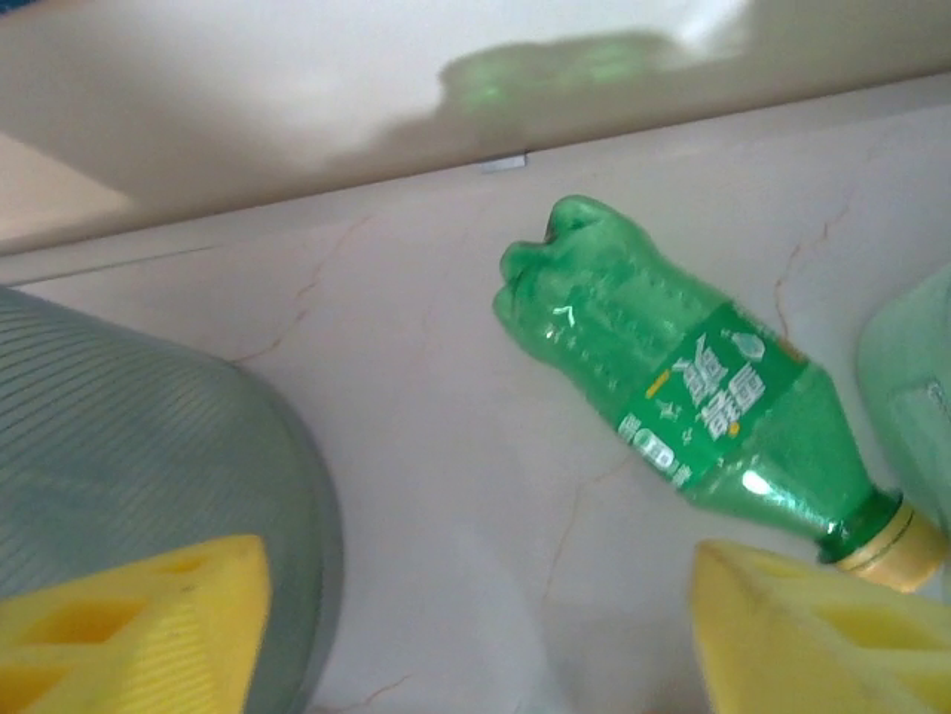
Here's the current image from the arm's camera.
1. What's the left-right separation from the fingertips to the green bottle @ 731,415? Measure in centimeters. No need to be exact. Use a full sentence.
I need to move sideways to line up with the green bottle @ 731,415, and the move is 7 cm right.
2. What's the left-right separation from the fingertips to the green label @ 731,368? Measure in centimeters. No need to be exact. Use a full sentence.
I need to move sideways to line up with the green label @ 731,368, and the move is 8 cm right.
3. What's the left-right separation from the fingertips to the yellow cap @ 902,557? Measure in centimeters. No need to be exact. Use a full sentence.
I need to move sideways to line up with the yellow cap @ 902,557, and the move is 12 cm right.
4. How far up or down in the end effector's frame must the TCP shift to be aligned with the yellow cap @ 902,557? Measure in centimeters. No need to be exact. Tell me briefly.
The gripper should go 5 cm down.
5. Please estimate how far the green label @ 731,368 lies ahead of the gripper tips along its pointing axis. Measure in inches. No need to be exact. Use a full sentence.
The axial distance from the jaws to the green label @ 731,368 is 3 in.
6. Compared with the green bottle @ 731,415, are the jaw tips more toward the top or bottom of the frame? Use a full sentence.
The jaw tips are closer to the bottom edge than the green bottle @ 731,415.
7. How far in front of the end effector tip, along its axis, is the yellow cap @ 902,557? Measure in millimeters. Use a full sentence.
The axial distance from the jaws to the yellow cap @ 902,557 is 54 mm.
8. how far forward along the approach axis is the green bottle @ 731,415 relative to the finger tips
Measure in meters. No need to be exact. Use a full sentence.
Counting only the direction the gripper points, the green bottle @ 731,415 is ahead of the jaw tips by 0.08 m.
